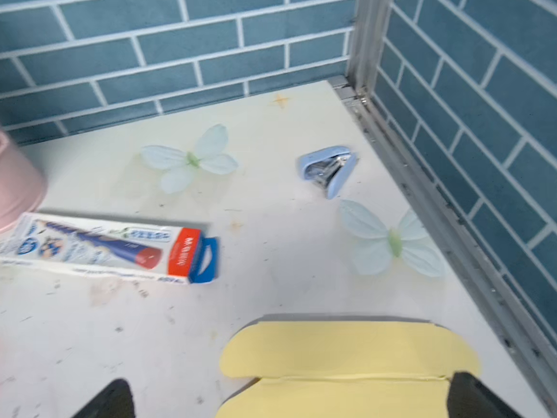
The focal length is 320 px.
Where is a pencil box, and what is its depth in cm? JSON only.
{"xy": [88, 247], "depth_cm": 30.3}
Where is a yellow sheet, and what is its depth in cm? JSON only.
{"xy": [341, 414], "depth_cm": 23.7}
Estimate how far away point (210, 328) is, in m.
0.277
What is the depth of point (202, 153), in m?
0.394
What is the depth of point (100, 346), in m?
0.268
